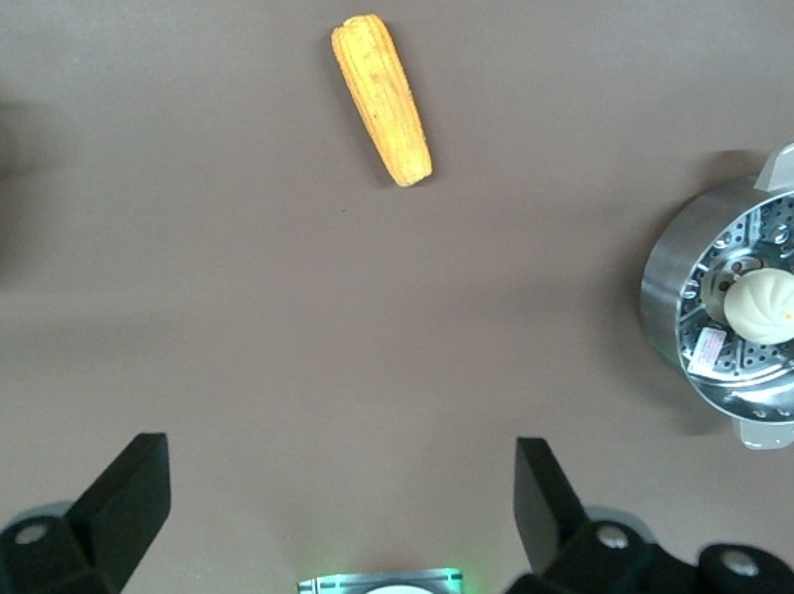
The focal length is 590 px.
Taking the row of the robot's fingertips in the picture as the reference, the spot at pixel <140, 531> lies below it.
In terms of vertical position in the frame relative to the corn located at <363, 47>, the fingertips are further down.
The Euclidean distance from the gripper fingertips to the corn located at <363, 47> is 15.9 in.
